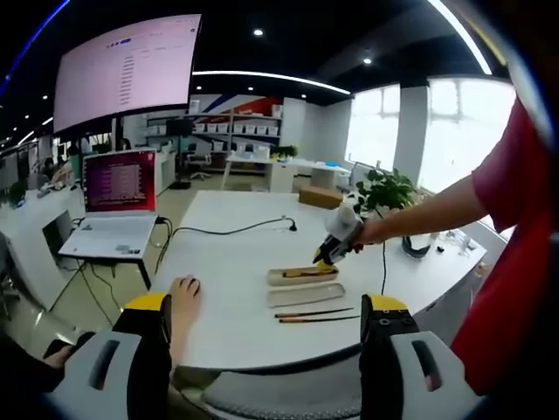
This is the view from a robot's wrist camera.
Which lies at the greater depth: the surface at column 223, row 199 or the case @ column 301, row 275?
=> surface at column 223, row 199
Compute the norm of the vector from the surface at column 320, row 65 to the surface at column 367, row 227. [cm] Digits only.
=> 436.9
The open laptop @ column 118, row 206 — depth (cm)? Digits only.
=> 51.6
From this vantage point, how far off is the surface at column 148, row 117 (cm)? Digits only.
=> 478.2
